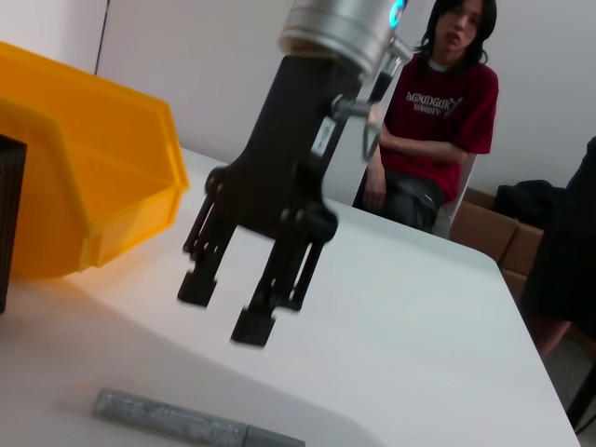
the spot at pixel (519, 284) to the spot at pixel (329, 406) depth separation: 2.3 m.
the spot at pixel (514, 187) distance to camera: 2.8 m.
the spot at pixel (484, 112) z-depth: 2.1 m.
distance from the spot at pixel (329, 406) to the spot at pixel (519, 284): 2.5 m.
camera depth of the spot at pixel (30, 68): 0.5 m.
the spot at pixel (24, 299) depth value: 0.4 m.
the spot at pixel (469, 99) z-depth: 2.1 m.
real distance the spot at pixel (484, 112) to the spot at pixel (30, 68): 1.9 m.
